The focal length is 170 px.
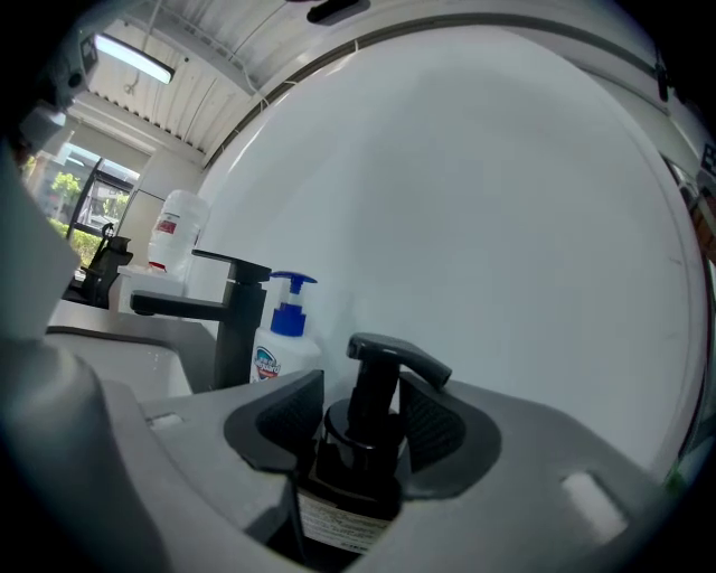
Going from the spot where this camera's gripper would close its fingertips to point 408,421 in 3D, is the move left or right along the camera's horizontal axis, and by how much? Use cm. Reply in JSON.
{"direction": "right", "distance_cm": 3.7}

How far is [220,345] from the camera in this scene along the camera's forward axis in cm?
16.1

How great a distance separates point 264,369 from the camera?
11.7 cm

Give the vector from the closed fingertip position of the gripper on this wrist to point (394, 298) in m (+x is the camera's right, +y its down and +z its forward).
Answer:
(0.041, -0.041, 0.052)

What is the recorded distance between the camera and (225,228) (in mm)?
462

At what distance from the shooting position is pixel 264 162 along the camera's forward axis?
0.44 metres

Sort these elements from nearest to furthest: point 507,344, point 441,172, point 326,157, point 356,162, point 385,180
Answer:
point 507,344 → point 441,172 → point 385,180 → point 356,162 → point 326,157

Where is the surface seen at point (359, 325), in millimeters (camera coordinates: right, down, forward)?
(1, 40, 170)

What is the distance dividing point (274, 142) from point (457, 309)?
749mm

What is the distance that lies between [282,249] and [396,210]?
0.19 m

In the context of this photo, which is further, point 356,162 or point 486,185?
point 356,162

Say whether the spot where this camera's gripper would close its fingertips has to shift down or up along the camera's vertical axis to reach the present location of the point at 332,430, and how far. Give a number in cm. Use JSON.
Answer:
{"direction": "down", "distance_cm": 3.5}

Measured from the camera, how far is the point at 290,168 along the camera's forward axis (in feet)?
1.09

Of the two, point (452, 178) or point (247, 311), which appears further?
point (247, 311)

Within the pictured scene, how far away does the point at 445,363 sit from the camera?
0.410ft

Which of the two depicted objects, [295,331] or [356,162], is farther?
[356,162]

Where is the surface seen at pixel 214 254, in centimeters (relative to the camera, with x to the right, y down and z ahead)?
(-15.5, -3.4, 14.6)

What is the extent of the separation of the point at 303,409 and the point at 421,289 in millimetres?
130

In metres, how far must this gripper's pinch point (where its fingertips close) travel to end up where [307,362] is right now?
0.04

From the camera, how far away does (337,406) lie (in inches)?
3.92

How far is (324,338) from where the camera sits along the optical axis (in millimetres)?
186

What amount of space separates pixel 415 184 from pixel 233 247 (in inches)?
17.82

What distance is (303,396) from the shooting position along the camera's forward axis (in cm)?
8.1

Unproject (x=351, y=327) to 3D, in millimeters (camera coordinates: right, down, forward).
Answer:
(-8, 43, 173)

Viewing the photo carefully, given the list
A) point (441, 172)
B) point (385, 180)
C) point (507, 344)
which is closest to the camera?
point (507, 344)

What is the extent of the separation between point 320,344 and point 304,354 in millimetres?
70

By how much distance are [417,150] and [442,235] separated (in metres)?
0.13
